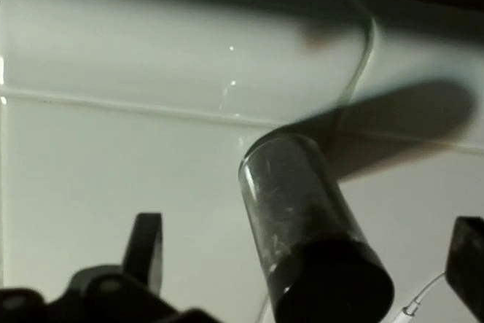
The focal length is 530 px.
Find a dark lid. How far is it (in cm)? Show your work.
Location: (335, 297)
Endpoints: (272, 304), (390, 278)
Span in pixels = sqrt((390 - 272)^2 + (304 - 278)^2) = 121 px
True span ≈ 4.3 cm
Depth = focal length * true span / span in pixels = 530 * 4.3 / 121 = 18.8 cm
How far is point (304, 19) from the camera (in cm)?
22.6
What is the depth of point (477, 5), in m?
1.176
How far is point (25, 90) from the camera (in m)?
0.230
